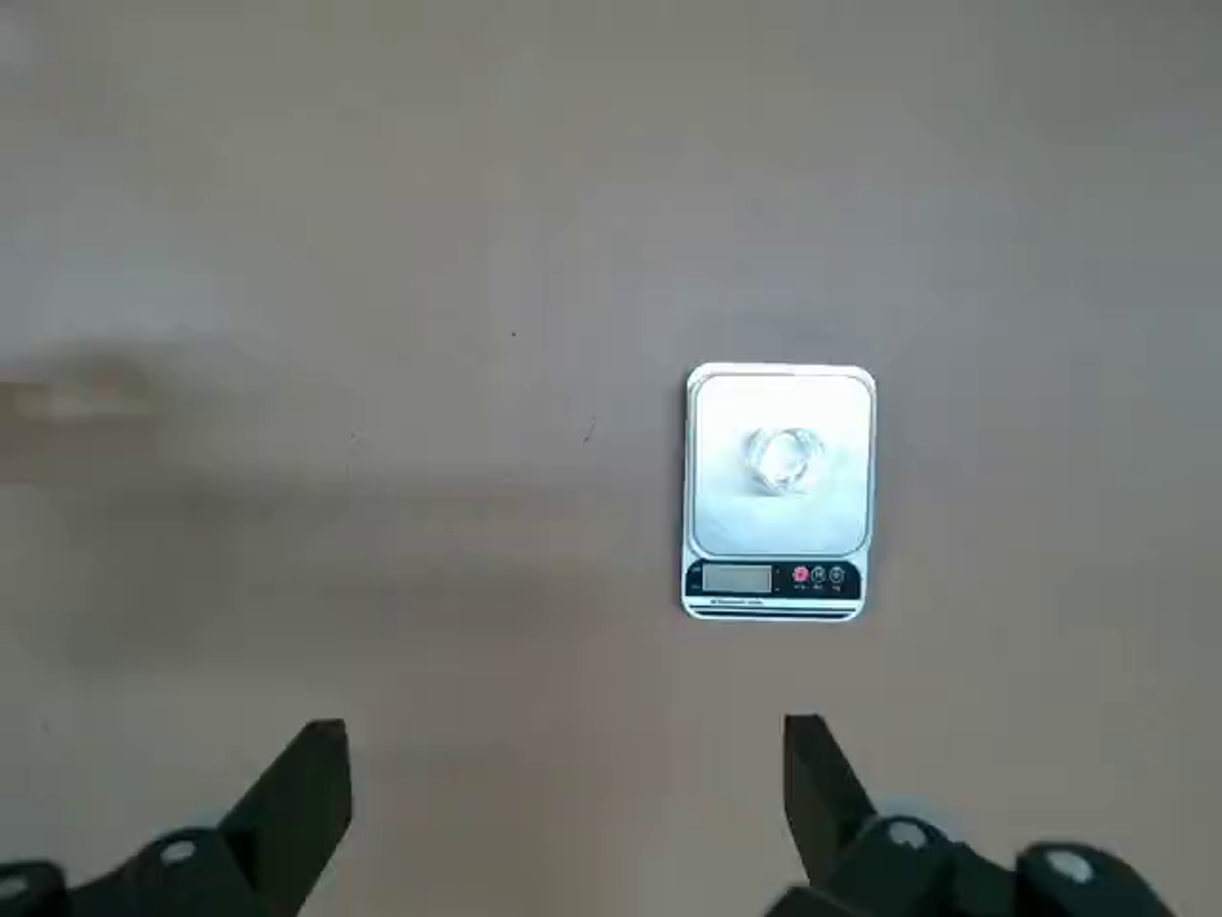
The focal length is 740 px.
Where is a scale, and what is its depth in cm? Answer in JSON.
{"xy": [778, 478], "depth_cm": 56.4}
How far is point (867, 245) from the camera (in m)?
0.583
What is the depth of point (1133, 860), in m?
0.620
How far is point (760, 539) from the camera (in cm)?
57.2
